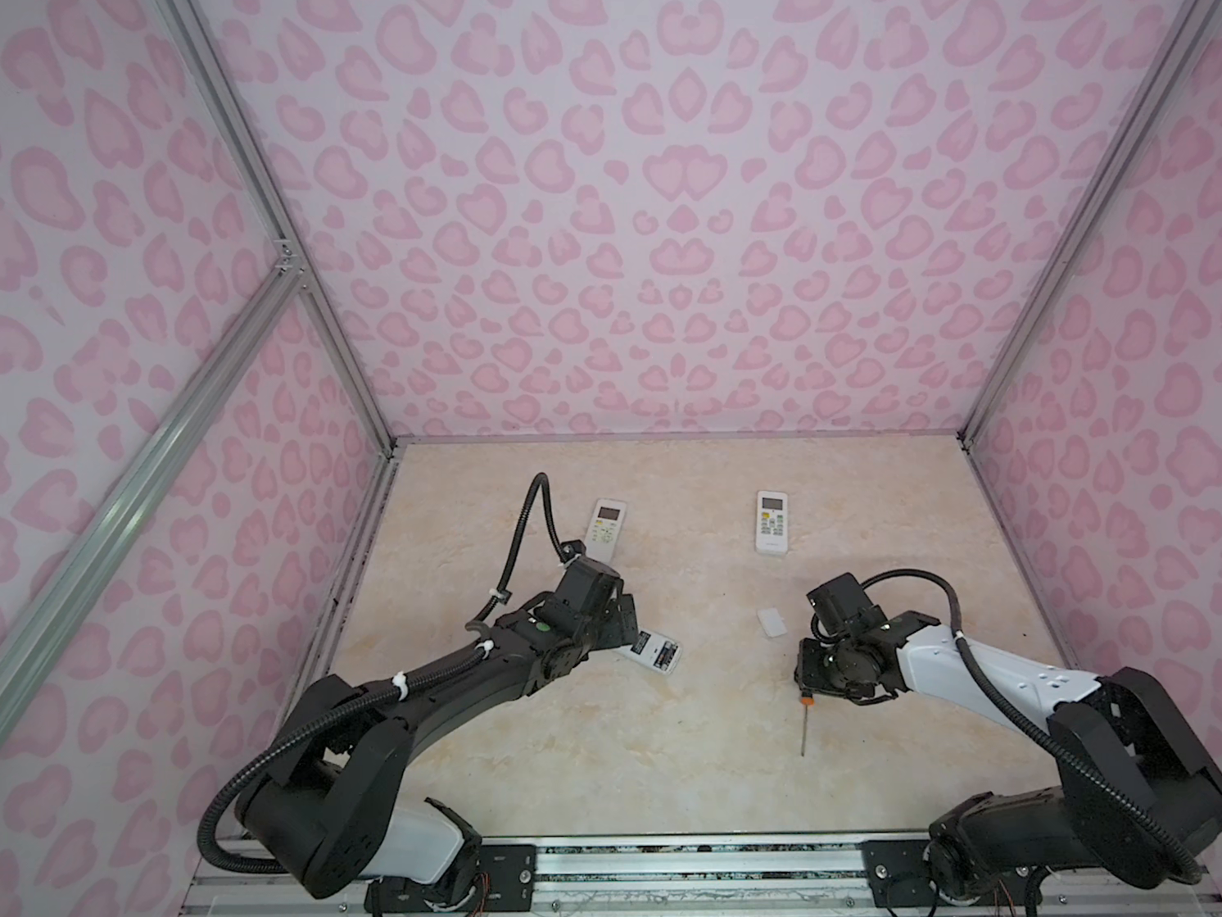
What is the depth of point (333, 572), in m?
1.082
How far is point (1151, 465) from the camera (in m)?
0.846
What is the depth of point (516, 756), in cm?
84.3
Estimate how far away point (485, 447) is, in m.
1.223
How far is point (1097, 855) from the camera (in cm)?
46.3
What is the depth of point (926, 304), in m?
1.054
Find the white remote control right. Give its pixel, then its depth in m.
(773, 531), 1.069 m
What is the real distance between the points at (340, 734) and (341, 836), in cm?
8.7
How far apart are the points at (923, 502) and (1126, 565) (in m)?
0.320
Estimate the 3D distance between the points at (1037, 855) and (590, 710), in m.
0.546
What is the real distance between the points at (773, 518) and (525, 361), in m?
0.530
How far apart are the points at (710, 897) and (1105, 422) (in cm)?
87.4
